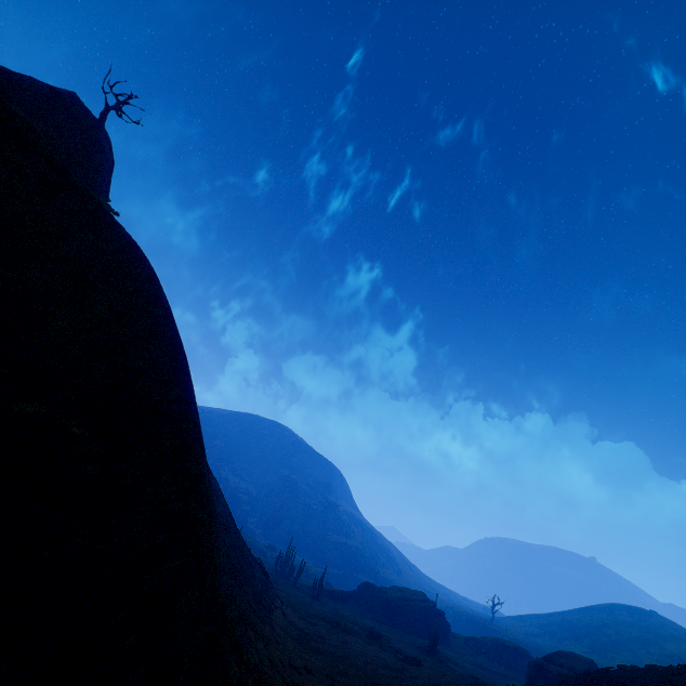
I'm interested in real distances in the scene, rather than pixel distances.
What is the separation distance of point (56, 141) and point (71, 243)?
9591mm

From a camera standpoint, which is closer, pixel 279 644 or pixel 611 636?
pixel 279 644

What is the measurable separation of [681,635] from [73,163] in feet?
408

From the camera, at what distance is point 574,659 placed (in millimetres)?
32401

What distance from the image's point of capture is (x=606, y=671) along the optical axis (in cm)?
1988

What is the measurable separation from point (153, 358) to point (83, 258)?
3726 mm

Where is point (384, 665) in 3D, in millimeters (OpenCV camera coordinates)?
(2833, 21769, 23385)

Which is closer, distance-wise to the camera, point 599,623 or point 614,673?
point 614,673

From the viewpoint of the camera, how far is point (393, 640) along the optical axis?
3658 centimetres

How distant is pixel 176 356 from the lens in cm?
1198

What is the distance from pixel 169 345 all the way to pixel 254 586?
17.9 meters

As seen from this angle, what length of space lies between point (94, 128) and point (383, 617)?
2416 inches

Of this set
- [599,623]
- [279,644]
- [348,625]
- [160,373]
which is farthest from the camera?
[599,623]

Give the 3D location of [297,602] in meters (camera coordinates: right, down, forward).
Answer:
(-4.81, 27.33, 36.58)

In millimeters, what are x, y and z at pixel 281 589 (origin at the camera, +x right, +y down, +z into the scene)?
(-7340, 29763, 41935)

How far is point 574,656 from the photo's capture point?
109ft

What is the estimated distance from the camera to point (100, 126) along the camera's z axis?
20.7 metres

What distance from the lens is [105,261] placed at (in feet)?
36.9

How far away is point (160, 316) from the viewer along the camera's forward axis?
12161 millimetres

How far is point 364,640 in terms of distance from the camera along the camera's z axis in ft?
97.6

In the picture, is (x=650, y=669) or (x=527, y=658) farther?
(x=527, y=658)

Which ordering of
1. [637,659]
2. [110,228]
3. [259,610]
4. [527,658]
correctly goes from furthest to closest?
[637,659]
[527,658]
[259,610]
[110,228]

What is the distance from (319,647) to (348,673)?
11.7 ft
